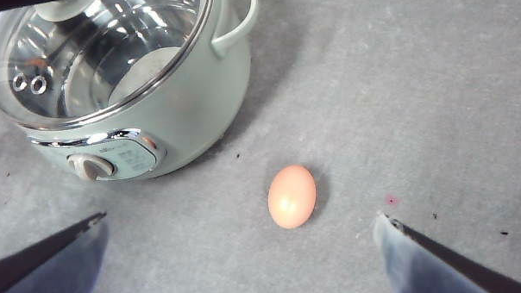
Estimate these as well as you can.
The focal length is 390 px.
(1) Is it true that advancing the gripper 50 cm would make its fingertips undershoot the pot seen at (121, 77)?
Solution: nope
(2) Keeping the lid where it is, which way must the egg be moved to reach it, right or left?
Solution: left
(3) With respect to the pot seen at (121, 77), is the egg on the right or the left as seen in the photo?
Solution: right
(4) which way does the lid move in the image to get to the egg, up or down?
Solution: down
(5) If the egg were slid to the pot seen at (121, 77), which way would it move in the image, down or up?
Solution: up
